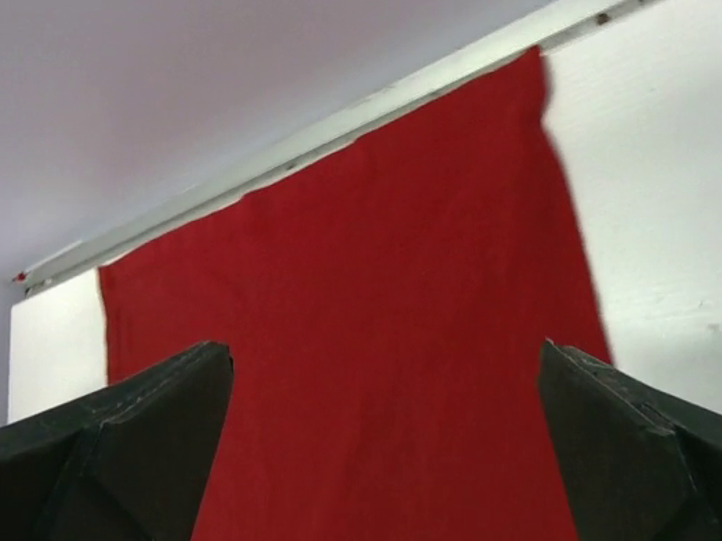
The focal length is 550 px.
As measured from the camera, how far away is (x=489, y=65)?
34.1 cm

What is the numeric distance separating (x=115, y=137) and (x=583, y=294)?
37.8cm

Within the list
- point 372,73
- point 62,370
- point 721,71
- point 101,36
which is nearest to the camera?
point 721,71

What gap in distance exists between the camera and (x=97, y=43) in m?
0.330

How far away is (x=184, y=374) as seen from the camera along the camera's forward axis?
12.3 centimetres

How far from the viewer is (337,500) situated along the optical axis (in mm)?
366

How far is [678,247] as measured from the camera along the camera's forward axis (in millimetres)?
255

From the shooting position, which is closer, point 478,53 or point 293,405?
point 478,53

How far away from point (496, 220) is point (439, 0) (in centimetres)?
13.8

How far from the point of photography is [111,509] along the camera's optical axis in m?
0.092

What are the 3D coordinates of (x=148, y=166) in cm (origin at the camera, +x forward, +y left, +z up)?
(50.5, 19.5, 9.6)

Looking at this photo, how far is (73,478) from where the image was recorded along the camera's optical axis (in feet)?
0.266

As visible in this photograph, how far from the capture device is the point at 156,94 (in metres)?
0.392

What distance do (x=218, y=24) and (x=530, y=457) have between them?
306mm

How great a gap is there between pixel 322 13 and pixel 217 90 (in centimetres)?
10.9

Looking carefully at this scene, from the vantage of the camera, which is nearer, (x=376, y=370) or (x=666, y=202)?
(x=666, y=202)

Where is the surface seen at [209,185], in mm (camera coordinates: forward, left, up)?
(522, 144, 81)

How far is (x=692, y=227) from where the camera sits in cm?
25.2

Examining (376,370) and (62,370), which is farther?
(62,370)

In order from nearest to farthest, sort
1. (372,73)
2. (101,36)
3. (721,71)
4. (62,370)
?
(721,71)
(101,36)
(372,73)
(62,370)

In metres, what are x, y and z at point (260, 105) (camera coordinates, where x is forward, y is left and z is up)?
(0.422, 0.078, 0.128)

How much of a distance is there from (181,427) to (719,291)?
0.784 feet

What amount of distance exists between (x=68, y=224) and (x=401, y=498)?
1.649 feet
